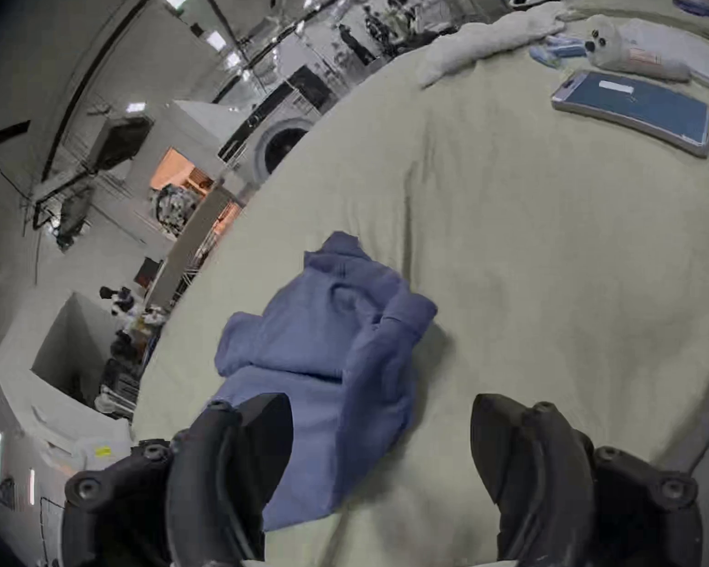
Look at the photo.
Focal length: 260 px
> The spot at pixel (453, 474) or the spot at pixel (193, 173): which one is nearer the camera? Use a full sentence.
Out of the spot at pixel (453, 474) and the spot at pixel (193, 173), closest to the camera is the spot at pixel (453, 474).
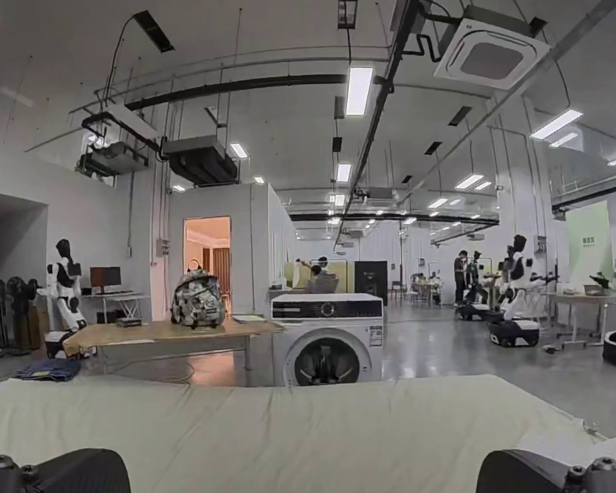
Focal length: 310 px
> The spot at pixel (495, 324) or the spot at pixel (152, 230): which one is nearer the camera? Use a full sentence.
Out of the spot at pixel (495, 324) and the spot at pixel (152, 230), closest to the camera is the spot at pixel (495, 324).
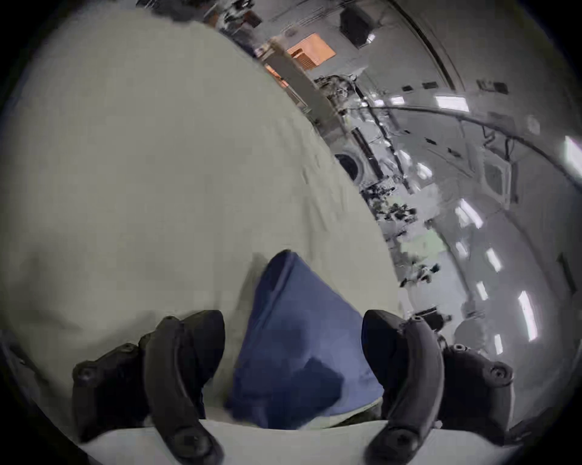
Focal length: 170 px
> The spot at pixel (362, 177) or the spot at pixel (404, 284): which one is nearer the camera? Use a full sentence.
Out of the spot at pixel (362, 177) and the spot at pixel (404, 284), closest to the camera is the spot at pixel (362, 177).
